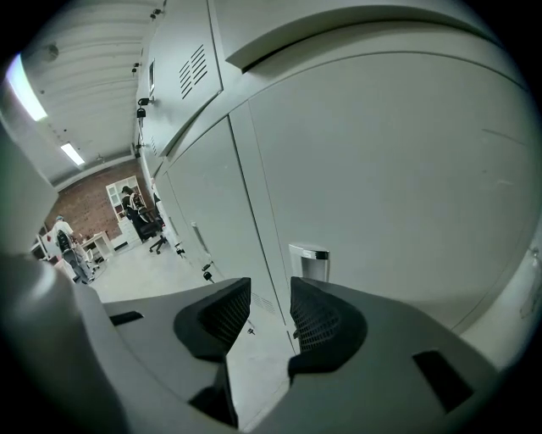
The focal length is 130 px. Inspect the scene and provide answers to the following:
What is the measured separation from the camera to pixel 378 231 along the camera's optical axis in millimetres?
78

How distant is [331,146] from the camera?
0.248 ft

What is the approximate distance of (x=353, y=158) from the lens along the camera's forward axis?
0.071 metres

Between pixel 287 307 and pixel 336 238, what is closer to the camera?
pixel 336 238

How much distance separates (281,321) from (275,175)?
329 mm

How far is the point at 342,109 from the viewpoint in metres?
0.061

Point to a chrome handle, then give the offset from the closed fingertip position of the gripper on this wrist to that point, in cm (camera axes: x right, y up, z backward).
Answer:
(309,261), offset (4.9, 0.3, -2.0)

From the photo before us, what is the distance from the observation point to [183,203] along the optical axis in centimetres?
28.6

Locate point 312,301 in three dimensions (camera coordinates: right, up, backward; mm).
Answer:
(30, -61, -77)

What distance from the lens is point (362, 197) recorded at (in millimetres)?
77

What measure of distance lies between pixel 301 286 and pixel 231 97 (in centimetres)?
18.6

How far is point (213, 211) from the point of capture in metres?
0.204

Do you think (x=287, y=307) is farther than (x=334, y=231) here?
Yes

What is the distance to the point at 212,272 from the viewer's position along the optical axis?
1.260 ft

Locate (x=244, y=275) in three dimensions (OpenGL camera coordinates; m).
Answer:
(-0.052, -0.126, -0.243)

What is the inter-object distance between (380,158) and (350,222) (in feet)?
0.164

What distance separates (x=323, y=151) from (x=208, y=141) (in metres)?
0.141
